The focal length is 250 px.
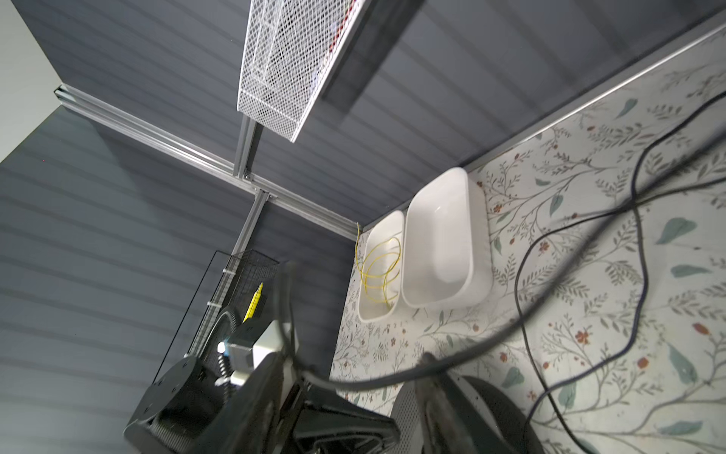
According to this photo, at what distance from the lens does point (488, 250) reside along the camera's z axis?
41.6 cm

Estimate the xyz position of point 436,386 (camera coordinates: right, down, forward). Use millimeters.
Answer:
(27, 49, 80)

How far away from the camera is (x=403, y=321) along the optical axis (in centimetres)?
55.1

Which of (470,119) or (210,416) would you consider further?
(470,119)

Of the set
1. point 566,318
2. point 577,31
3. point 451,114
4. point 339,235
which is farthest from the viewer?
point 339,235

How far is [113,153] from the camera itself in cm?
71.2

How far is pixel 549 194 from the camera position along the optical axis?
0.374m

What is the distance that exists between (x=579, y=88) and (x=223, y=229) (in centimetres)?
87.3

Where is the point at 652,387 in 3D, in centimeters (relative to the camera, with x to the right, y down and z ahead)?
(27.1, 13.9, 22.8)

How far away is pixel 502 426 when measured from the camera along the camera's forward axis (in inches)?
11.50

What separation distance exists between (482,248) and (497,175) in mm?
155

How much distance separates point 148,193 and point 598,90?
1009 millimetres

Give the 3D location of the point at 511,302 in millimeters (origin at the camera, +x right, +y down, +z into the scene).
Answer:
(232, 109, 365)

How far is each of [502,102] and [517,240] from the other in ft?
0.759

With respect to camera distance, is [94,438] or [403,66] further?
[94,438]

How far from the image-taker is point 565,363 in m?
0.287

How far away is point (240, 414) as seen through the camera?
64 millimetres

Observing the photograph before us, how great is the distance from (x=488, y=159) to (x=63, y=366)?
1.003 meters

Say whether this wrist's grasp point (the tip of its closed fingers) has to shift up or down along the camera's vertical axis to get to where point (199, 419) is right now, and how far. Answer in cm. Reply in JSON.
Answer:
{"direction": "down", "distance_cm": 11.3}

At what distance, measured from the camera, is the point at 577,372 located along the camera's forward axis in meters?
0.275

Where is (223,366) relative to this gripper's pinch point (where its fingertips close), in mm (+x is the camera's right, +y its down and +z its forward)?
(-105, 63, 119)

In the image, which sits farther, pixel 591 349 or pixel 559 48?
pixel 559 48

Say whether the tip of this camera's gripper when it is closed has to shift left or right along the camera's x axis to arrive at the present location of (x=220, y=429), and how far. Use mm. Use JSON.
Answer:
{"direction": "left", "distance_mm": 30}

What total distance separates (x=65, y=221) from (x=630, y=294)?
105.5 centimetres

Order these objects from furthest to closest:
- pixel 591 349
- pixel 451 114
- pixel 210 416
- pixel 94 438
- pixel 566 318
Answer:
1. pixel 94 438
2. pixel 451 114
3. pixel 566 318
4. pixel 591 349
5. pixel 210 416

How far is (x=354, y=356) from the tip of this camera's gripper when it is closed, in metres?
0.647

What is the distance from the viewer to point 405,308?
0.502 metres
